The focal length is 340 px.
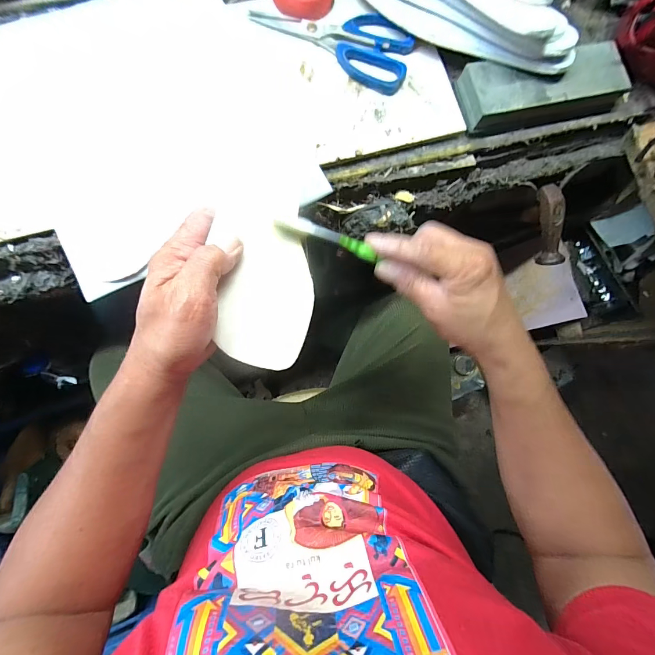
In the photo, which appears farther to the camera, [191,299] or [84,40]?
[84,40]

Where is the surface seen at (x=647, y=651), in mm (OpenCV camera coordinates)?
(196, 198, 206)

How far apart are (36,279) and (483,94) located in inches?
19.69

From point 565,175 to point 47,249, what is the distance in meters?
0.61

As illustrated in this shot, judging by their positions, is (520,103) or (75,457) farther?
(520,103)

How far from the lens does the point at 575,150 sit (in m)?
0.43

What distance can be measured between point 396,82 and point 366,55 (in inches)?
1.71

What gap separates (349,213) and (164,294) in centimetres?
23.8

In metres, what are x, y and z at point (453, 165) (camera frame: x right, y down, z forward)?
(0.143, -0.185, 0.384)

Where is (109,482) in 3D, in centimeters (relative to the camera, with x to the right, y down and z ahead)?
(-17.1, 12.1, 26.4)

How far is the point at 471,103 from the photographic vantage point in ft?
1.19

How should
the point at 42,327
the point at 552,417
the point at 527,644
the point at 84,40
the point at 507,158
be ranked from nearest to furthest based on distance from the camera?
the point at 527,644 < the point at 552,417 < the point at 84,40 < the point at 507,158 < the point at 42,327

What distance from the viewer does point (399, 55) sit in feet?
1.21

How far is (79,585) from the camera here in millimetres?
263

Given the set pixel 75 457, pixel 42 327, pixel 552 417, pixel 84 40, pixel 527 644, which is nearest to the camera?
pixel 527 644

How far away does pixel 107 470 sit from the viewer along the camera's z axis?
259 mm

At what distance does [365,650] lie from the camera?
0.20 metres

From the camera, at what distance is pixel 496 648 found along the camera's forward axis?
0.19 m

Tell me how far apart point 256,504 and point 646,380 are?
52.13 inches

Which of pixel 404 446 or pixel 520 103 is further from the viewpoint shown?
pixel 404 446

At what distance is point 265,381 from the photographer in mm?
1003

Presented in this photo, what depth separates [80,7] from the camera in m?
0.34

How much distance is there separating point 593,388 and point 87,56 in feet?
5.06
